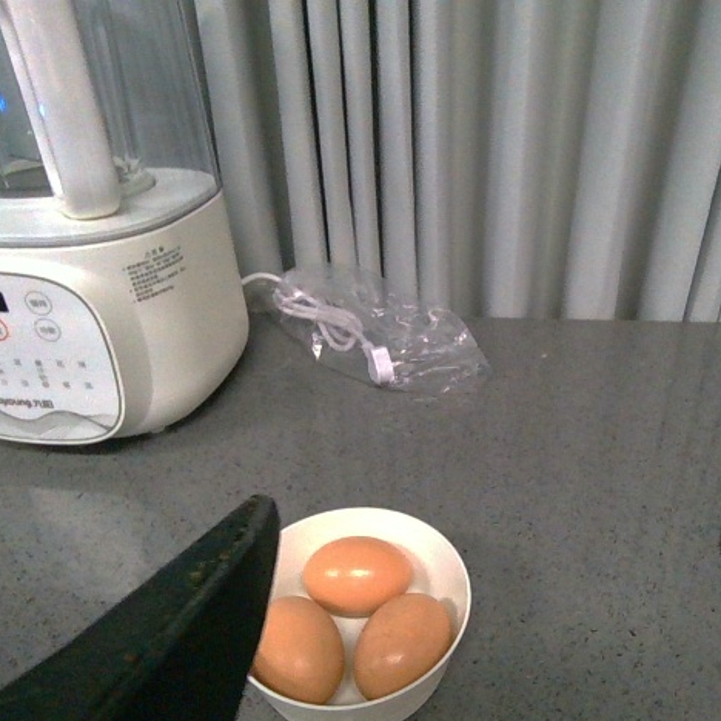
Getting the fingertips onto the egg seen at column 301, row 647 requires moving 7 centimeters to the left, 18 centimeters down and 10 centimeters forward.
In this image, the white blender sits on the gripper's left.
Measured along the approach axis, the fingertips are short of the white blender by 28 centimeters.
